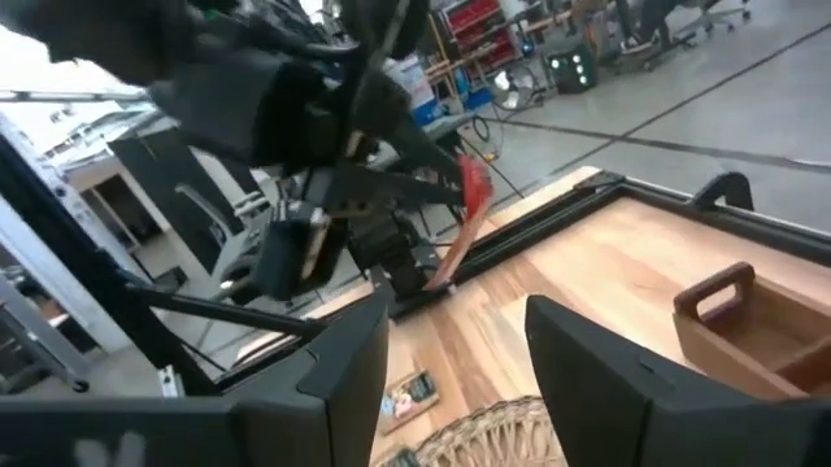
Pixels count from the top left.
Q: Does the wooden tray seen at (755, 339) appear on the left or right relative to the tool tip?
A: right
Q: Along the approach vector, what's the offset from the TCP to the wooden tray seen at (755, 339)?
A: approx. 0.202 m
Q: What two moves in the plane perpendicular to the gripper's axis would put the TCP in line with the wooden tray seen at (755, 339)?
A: 0.272 m right / 0.149 m down
